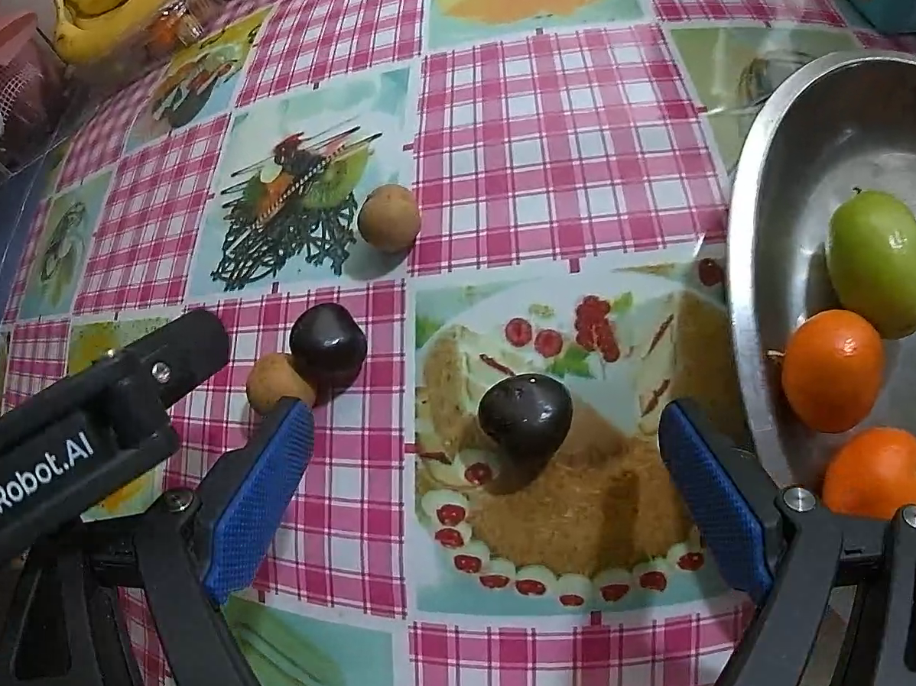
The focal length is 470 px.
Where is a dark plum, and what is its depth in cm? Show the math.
Location: (524, 416)
Edge pixels: (497, 383), (559, 445)
Apparent size = √((559 − 497)² + (445 − 383)²) = 88 px
Physical size ≈ 2.5 cm
Distance from the camera = focal length × physical size / apparent size = 470 × 2.5 / 88 = 13.4 cm
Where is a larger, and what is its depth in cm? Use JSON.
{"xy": [878, 263], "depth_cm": 10.2}
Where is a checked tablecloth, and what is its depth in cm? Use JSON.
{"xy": [547, 116], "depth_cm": 18.4}
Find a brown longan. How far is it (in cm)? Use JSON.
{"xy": [276, 381], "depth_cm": 14.2}
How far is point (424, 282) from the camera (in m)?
0.17
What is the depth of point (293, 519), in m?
0.14
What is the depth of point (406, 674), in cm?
11.2
